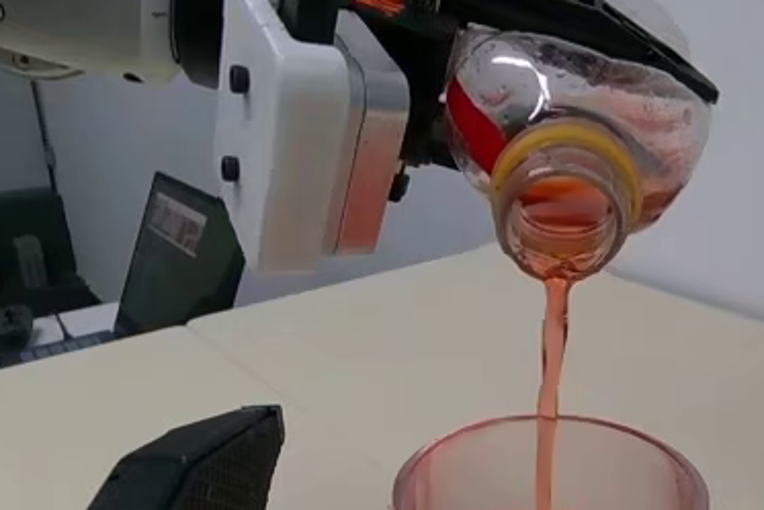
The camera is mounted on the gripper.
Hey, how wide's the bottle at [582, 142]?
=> around 0.058 m
